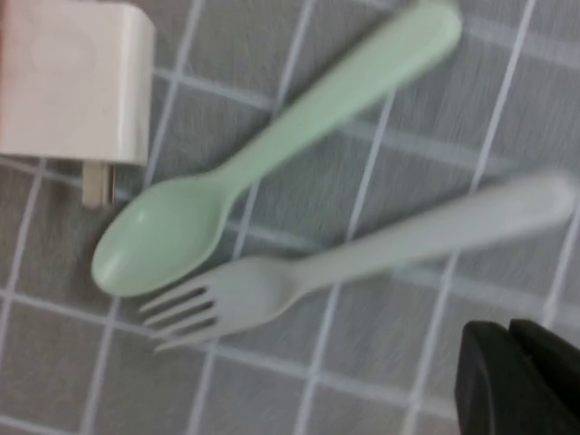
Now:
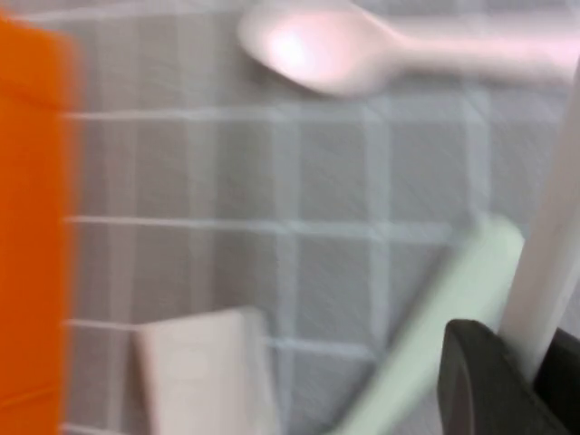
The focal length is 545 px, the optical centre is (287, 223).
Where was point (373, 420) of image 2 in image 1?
[259, 175]
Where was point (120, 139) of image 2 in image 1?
out of view
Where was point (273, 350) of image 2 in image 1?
[156, 85]
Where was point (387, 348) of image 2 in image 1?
[288, 100]
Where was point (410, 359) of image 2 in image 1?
[311, 114]
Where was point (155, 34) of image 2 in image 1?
out of view
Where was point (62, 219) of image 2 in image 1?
out of view
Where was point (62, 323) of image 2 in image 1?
out of view
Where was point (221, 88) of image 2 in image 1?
out of view
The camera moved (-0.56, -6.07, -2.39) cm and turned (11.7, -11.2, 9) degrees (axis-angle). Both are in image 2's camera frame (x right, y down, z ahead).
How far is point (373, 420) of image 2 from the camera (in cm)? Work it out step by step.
Same point in image 1: (259, 175)
Lens distortion: small
With the camera's turn undone = (259, 175) rotated by (-11.7, 11.2, -9) degrees = (368, 283)
Shift in y = 283 - 420 = -137 px
Pixels from centre = 283 - 223 = 60 px
Depth = (focal length * move down - pixels from centre * move ahead) / shift = (545 * (-6.07) - 60 * (-2.39)) / (-137) = (-3308.15 - (-143.4)) / (-137) = -3164.75 / (-137) = 23.1 cm
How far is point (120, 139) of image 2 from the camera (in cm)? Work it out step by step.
Same point in image 1: out of view, so can't triangulate
Estimated depth ≈ 27.7 cm
